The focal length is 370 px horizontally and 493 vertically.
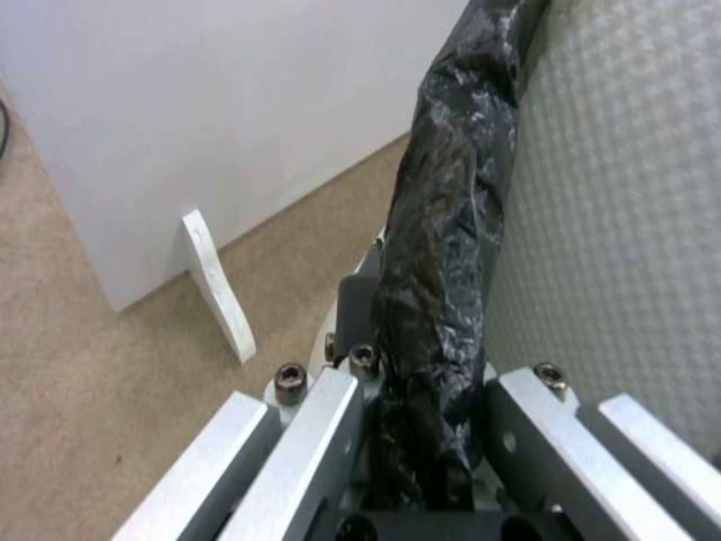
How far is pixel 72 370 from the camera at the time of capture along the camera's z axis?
45.6cm

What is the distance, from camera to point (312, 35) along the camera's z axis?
45.2 centimetres

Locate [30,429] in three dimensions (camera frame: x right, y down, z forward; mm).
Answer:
(-380, 139, 420)

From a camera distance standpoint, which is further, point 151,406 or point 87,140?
point 151,406

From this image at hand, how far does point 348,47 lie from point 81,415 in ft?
1.595

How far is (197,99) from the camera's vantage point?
39.0cm

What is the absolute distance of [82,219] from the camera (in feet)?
1.209

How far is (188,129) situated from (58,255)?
0.945 feet

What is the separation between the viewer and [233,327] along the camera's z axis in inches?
19.14

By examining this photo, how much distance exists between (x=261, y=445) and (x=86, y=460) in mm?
468

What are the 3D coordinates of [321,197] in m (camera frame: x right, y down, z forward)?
(-0.071, -0.097, 0.671)

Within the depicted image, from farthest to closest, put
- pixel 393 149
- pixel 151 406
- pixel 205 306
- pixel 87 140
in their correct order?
pixel 393 149 > pixel 205 306 > pixel 151 406 > pixel 87 140

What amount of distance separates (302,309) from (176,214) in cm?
20.2

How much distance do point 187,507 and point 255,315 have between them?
1.637 feet

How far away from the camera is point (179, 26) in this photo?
334 millimetres

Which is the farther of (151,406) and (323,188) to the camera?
(323,188)

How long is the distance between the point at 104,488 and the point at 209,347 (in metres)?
0.164

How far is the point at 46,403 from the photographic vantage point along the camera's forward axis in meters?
0.435

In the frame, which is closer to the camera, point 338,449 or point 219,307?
point 338,449

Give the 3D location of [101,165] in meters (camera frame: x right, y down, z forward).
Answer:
(-0.251, -0.075, 0.353)

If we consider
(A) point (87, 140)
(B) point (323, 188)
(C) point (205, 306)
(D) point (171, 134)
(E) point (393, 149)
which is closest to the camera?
(A) point (87, 140)

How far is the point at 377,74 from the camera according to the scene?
592 millimetres

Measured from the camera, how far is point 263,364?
0.514 m
